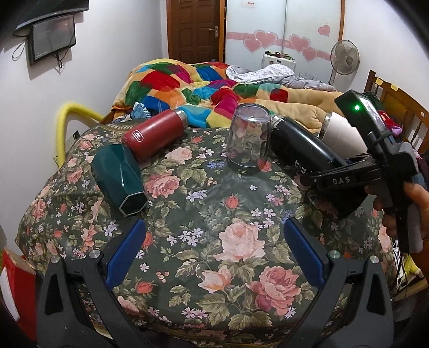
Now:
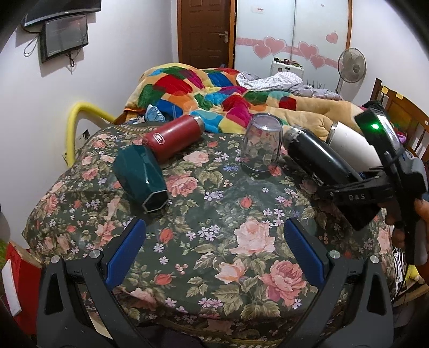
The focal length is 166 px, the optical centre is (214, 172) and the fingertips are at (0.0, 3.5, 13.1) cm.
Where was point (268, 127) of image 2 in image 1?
[255, 118]
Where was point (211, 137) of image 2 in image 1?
[195, 132]
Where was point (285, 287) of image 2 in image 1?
[277, 296]
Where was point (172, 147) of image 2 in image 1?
[152, 144]
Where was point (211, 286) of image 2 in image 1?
[195, 295]
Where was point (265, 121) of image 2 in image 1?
[251, 112]
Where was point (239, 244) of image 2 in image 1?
[225, 250]
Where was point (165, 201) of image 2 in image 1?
[144, 204]
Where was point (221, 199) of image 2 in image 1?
[204, 199]
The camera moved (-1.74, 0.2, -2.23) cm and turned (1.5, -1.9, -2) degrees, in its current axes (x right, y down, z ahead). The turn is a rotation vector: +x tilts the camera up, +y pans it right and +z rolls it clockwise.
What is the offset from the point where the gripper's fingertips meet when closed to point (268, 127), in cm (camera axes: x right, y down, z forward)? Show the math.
In image 1: (255, 118)
Lens distortion: small
With the camera's turn undone = (255, 118) rotated by (-1.5, 1.9, 2) degrees = (262, 124)
Parallax in x = 262 − 268 = -6 px, too small to triangulate
Depth by eye ≈ 23.5 cm
Right of the camera ≈ 8.2 cm
Down from the camera ≈ -6.8 cm
From the fingertips = (right, down, depth) − fingertips = (8.2, -6.8, 23.5) − (0.0, 3.5, 13.1) = (8.2, -10.3, 10.4) cm
Between the fingers? no
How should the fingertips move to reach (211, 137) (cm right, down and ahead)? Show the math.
In image 1: (195, 132)
Lens distortion: small
With the camera's turn undone = (195, 132) rotated by (-1.5, 1.9, 2) degrees = (202, 136)
Parallax in x = 202 − 211 = -9 px, too small to triangulate
Depth by eye ≈ 34.9 cm
Right of the camera ≈ -0.8 cm
Down from the camera ≈ -7.4 cm
From the fingertips = (right, down, depth) − fingertips = (-0.8, -7.4, 34.9) − (0.0, 3.5, 13.1) = (-0.8, -10.9, 21.8) cm
Between the fingers? no
